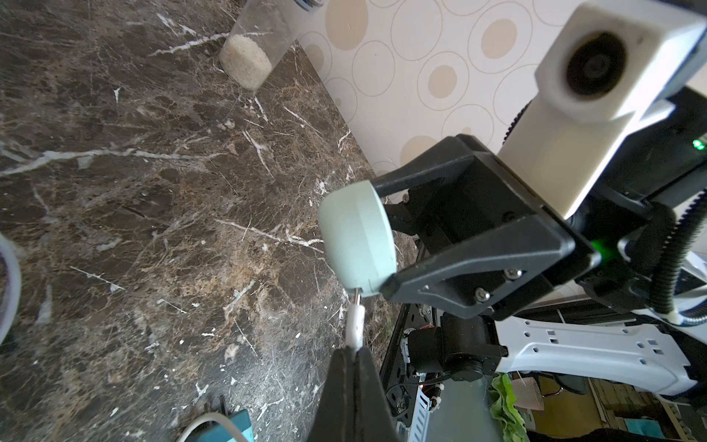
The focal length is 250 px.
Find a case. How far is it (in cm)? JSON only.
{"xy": [357, 239], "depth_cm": 9.6}
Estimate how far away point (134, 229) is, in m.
0.211
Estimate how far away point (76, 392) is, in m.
0.158
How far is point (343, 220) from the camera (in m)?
0.096
